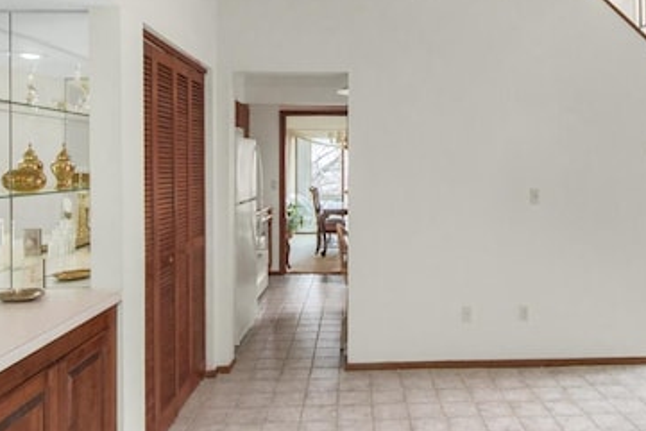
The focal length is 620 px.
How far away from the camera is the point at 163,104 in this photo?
10.9ft

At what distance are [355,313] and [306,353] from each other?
0.64 meters

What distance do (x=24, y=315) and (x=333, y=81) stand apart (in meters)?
3.56

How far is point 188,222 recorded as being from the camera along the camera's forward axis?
12.6ft

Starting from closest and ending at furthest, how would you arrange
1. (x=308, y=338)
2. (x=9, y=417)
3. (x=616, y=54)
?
(x=9, y=417)
(x=616, y=54)
(x=308, y=338)

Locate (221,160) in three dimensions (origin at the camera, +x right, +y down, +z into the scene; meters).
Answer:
(-0.69, -0.38, 4.33)

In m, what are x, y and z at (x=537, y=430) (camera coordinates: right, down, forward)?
(1.16, 1.15, 3.25)

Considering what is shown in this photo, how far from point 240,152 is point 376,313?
1593mm

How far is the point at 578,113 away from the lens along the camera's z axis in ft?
13.8

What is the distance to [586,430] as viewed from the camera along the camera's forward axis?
3.22m

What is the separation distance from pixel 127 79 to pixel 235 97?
200 cm

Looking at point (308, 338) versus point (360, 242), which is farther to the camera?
point (308, 338)

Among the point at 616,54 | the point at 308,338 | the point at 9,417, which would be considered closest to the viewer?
the point at 9,417

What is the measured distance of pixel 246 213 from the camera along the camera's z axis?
5.07m

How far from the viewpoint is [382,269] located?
4.29m

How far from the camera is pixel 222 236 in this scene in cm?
437

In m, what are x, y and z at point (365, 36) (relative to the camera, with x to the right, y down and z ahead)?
(0.30, -1.23, 4.21)

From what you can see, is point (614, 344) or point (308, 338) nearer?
point (614, 344)

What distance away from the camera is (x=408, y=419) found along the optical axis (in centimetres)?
347

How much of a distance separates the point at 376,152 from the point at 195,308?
1.57 metres

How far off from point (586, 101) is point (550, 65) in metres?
0.36

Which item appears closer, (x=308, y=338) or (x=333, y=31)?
(x=333, y=31)

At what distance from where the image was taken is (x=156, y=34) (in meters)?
3.07
